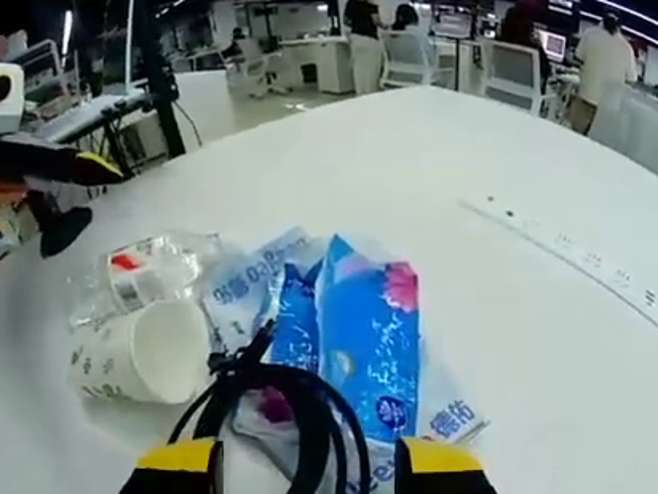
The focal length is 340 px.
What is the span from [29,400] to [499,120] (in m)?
0.917

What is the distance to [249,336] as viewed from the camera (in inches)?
9.11

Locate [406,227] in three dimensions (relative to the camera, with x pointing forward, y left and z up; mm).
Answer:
(340, -79, 21)

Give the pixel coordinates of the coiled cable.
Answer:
(281, 461)

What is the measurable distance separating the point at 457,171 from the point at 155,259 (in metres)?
0.391

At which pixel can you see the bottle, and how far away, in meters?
[138,274], 0.234 meters

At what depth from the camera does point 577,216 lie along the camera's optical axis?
0.354 m

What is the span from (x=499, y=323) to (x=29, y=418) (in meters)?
0.398

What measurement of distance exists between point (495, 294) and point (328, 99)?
3973mm

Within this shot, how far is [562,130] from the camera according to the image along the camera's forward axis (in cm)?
66.9

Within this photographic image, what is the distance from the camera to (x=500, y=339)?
0.732 feet

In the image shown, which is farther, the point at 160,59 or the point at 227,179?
the point at 160,59

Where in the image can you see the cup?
[144,352]

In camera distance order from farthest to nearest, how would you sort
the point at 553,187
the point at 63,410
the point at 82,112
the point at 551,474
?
the point at 82,112 → the point at 553,187 → the point at 63,410 → the point at 551,474

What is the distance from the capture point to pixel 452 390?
0.181 meters

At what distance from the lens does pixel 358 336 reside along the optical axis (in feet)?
0.644

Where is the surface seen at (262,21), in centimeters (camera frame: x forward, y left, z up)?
(453.9, 96.3, 372.0)

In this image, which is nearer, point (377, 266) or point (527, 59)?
point (377, 266)

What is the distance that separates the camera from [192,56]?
449.8cm

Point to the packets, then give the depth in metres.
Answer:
[356, 333], 0.197 metres

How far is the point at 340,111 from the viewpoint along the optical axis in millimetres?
710
